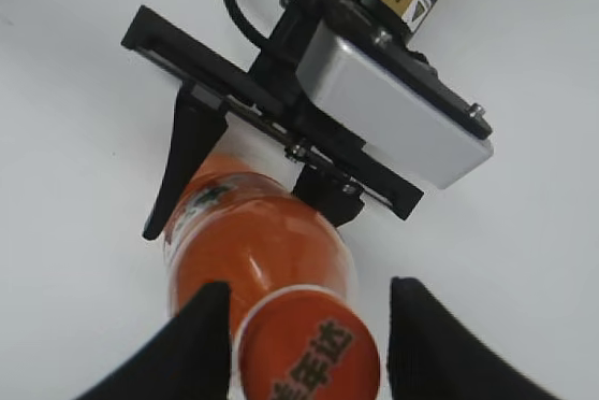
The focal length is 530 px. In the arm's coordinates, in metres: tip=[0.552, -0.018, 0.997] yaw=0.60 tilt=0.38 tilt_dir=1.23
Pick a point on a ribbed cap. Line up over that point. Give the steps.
Ribbed cap: at (308, 379)
Spot straight below the gripper: (313, 323)
Offset right in the image ≈ -0.006 m
Offset up in the image ≈ -0.004 m
Image right, in the arm's axes = (cos(yaw), sin(yaw)) = (cos(0.60), sin(0.60)) = (0.825, 0.565)
Image up, in the arm's axes = (-sin(yaw), cos(yaw)) = (-0.565, 0.825)
Move = offset right × image right + offset up × image up = -0.006 × (0.825, 0.565) + (-0.004) × (-0.565, 0.825) = (-0.003, -0.007) m
Target = tip + move = (0.552, -0.018) + (-0.003, -0.007) = (0.549, -0.025) m
Length of the move = √((-0.003)² + (-0.007)²) = 0.008 m
Already lined up (within 0.02 m)? 0.008 < 0.02, so yes
